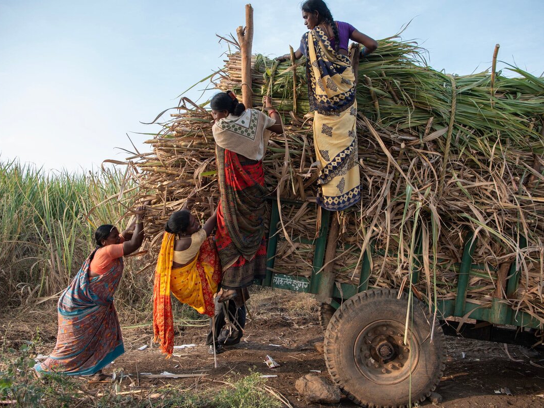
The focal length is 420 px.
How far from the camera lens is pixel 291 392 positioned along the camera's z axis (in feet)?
10.9

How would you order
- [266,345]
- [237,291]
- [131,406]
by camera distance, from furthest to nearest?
[266,345] → [237,291] → [131,406]

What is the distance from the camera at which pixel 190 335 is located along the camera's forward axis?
207 inches

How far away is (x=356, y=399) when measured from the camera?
3118mm

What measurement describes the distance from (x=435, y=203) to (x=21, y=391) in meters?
3.03

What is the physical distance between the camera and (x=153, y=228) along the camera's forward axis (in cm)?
355

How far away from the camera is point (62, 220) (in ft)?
23.5

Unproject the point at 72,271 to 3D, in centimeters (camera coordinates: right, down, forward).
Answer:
(-286, 96, 600)

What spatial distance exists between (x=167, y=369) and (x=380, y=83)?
319cm

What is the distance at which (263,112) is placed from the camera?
3374 mm

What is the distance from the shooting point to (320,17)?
324 cm

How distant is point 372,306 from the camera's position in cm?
312

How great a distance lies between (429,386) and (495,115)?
7.13ft

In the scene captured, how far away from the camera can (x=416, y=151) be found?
3.24m

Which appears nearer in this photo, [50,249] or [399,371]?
[399,371]

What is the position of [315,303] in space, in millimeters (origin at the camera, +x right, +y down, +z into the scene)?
(668, 1549, 6472)

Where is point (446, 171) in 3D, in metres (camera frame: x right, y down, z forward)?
(1.37, -0.25, 3.25)

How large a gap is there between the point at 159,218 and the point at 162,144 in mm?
605

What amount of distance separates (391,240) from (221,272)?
138 centimetres

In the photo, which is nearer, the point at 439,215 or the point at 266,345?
the point at 439,215

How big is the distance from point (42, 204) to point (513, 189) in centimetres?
693

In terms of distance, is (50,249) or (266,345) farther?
(50,249)

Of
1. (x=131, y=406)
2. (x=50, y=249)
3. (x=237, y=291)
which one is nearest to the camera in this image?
(x=131, y=406)
